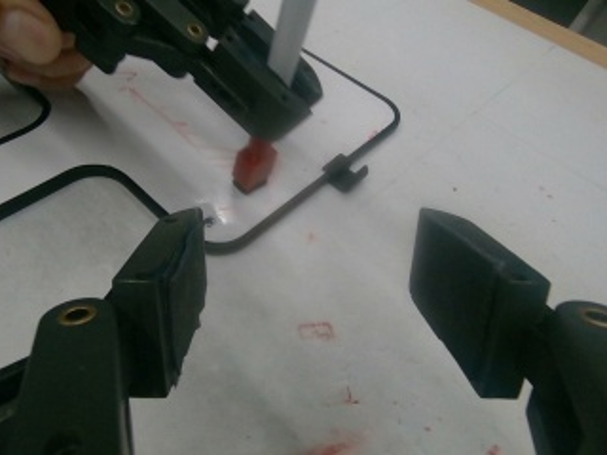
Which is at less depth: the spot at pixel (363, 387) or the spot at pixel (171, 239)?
the spot at pixel (171, 239)
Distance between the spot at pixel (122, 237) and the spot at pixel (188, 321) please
10.5 centimeters
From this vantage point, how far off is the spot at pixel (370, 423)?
14.9 centimeters
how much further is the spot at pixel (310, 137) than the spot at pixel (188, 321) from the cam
14.5 centimeters
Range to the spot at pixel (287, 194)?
20.1 centimeters
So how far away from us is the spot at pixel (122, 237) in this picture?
17.3 centimeters
